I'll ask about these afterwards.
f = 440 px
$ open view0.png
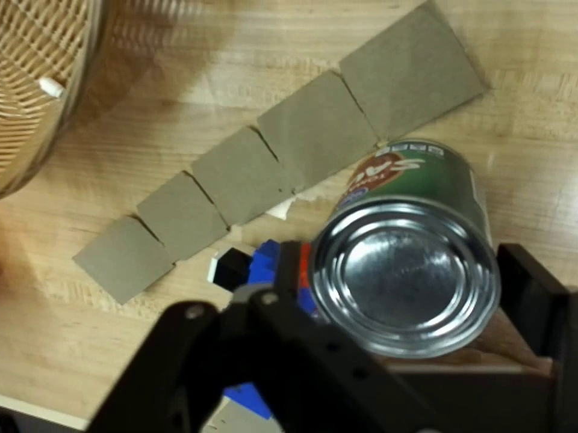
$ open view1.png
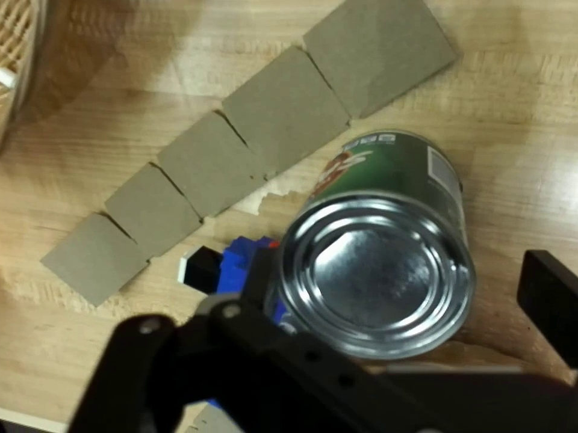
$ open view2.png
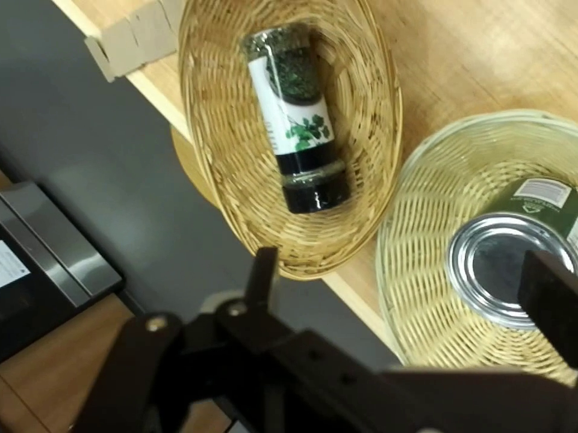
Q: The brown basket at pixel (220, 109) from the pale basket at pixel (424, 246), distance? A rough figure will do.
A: My estimate is 188 millimeters.
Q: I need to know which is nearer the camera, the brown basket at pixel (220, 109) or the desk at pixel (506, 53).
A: The desk, I think.
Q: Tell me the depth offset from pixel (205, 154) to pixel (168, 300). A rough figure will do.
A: About 2030 millimeters further away.
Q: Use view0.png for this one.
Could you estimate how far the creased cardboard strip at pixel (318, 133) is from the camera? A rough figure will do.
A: Roughly 215 millimeters.
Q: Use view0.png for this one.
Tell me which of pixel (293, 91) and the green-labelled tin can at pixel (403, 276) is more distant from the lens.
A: I'd go with pixel (293, 91).
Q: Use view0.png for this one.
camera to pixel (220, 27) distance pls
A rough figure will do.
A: That's 214 millimeters.
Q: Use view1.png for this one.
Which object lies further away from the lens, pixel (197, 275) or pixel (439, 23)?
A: The farther one is pixel (197, 275).
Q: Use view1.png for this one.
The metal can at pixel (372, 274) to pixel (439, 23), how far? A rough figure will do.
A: Roughly 106 millimeters in a straight line.
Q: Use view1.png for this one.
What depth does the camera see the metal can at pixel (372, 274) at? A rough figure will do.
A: Depth: 145 millimeters.
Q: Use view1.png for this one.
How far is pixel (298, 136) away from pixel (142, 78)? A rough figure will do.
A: My estimate is 83 millimeters.
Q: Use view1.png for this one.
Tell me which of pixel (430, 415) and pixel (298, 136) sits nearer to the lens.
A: Pixel (430, 415), it seems.
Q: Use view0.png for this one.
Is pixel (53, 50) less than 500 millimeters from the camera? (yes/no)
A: Yes
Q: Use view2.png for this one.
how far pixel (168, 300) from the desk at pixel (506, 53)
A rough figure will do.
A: About 2317 millimeters.
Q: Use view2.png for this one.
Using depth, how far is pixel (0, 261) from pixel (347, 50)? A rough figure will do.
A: approx 2359 millimeters
